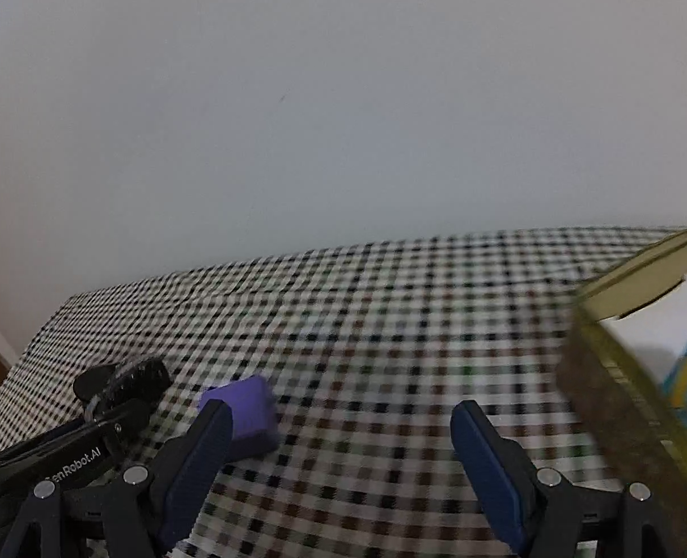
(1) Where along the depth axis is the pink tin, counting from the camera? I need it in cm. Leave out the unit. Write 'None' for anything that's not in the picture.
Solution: None
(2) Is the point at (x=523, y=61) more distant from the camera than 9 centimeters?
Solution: Yep.
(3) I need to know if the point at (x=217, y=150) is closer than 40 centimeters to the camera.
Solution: Yep.
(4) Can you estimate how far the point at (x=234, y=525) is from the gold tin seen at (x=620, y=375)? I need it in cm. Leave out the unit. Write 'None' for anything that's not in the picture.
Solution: 17
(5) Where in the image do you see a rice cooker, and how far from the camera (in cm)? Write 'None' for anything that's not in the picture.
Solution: None
